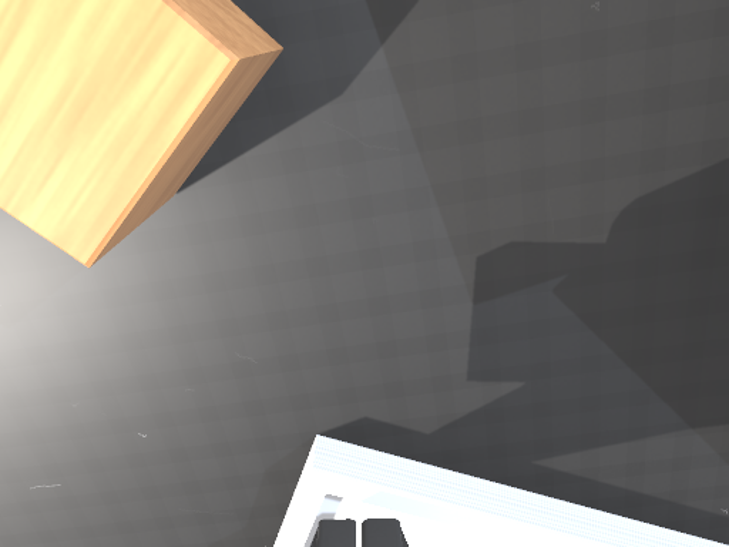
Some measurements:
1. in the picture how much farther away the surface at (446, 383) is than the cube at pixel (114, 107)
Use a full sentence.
Behind the cube at pixel (114, 107), at a greater camera distance, sits the surface at (446, 383), by 5.1 centimeters.
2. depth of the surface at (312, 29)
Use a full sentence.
The estimated depth of the surface at (312, 29) from the camera is 7.9 centimeters.
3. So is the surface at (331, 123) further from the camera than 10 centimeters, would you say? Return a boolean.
false
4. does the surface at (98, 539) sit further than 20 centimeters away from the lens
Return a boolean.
false
